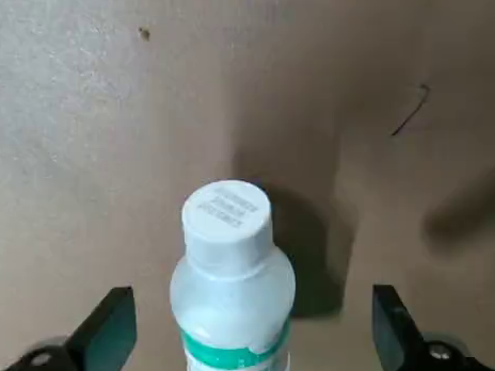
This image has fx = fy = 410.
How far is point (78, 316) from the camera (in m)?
0.218
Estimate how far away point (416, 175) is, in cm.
14.2
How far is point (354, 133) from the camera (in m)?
0.135
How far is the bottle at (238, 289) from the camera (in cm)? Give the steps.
Real size ≈ 4.4 cm
Edges: (170, 289), (294, 289)
Size in pixels = 294 - 170 = 124 px
Depth = focal length · real size / size in pixels = 410 · 4.4 / 124 = 14.5 cm
